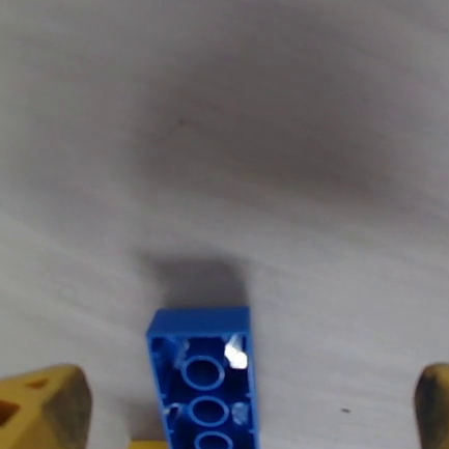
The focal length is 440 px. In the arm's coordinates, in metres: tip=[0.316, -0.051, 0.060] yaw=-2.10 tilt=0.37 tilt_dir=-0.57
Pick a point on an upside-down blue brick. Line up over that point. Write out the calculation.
Upside-down blue brick: at (204, 391)
Going straight down, the gripper lands at: (249, 332)
Gap right in the picture: about -0.014 m
Gap up in the picture: about -0.023 m
Picture right, in the arm's axes = (cos(yaw), sin(yaw)) = (cos(-2.10), sin(-2.10)) = (-0.505, -0.863)
Picture up, in the arm's axes = (-sin(yaw), cos(yaw)) = (0.863, -0.505)
Move = gap right * picture right + gap up * picture up = -0.014 * (-0.505, -0.863) + (-0.023) * (0.863, -0.505) = (-0.013, 0.024) m
Target = tip + move = (0.316, -0.051) + (-0.013, 0.024) = (0.303, -0.027) m
Length of the move = sqrt((-0.013)^2 + 0.024^2) = 0.027 m
Lined up before moving (within 0.02 m)? 0.027 >= 0.02, so no
